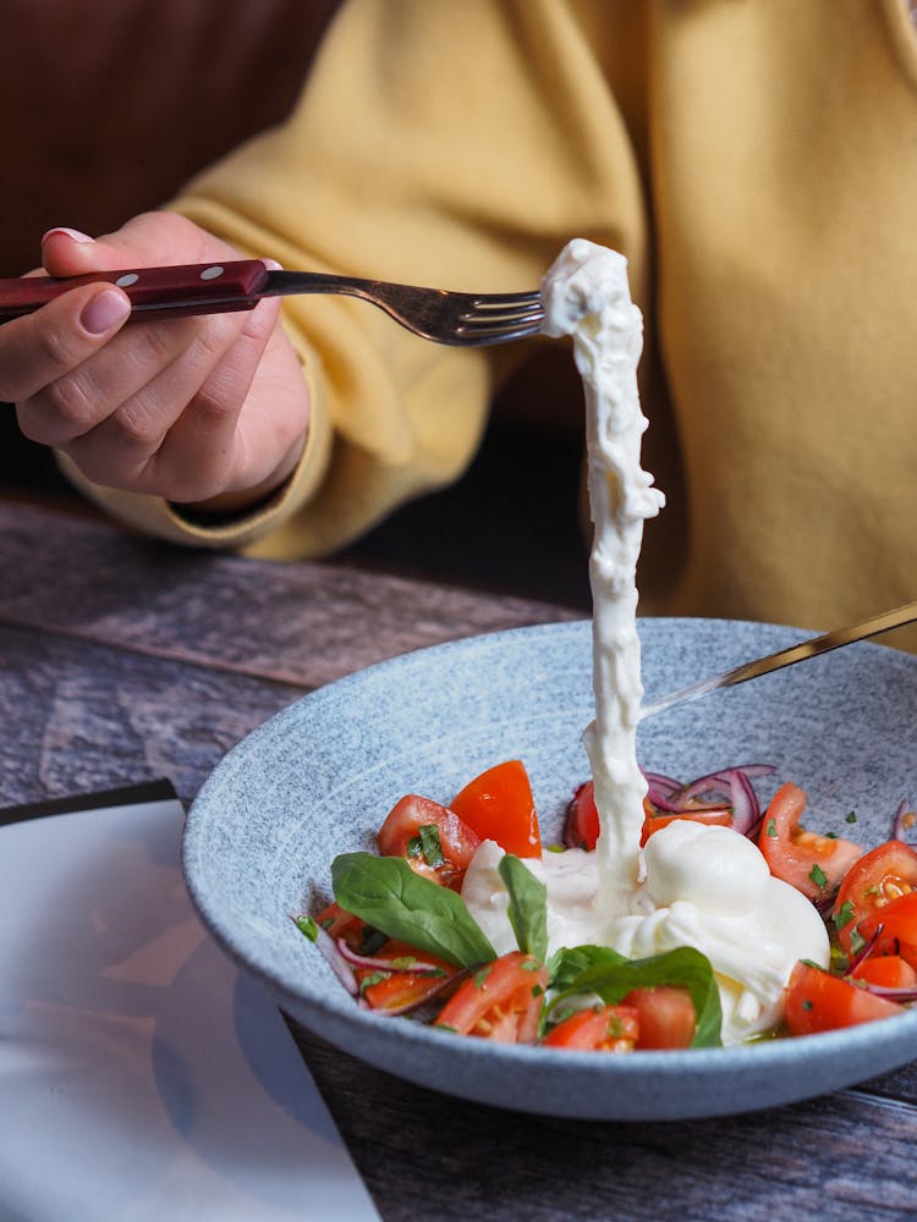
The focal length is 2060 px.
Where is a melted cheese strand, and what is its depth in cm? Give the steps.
Position in the image: (615, 537)
Edges: (591, 243), (625, 908)
Apparent size = √((625 - 591)² + (908 - 243)²) = 666 px
Actual size ≈ 22.8 cm
Distance = focal length · actual size / apparent size = 2060 · 22.8 / 666 = 70.5 cm
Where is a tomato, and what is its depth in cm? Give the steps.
Position in the image: (830, 1002)
Edges: (785, 996), (904, 1011)
Apparent size = √((904 - 785)² + (1011 - 996)²) = 120 px
Actual size ≈ 3.7 cm
Distance = focal length · actual size / apparent size = 2060 · 3.7 / 120 = 63.5 cm
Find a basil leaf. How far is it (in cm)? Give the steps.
Position in the image: (653, 975)
Edges: (582, 970), (719, 998)
Apparent size = √((719 - 582)² + (998 - 970)²) = 140 px
Actual size ≈ 4.3 cm
Distance = focal length · actual size / apparent size = 2060 · 4.3 / 140 = 63.3 cm
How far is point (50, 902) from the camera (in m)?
0.761
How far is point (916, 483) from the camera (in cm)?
97.2
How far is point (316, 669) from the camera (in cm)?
95.2
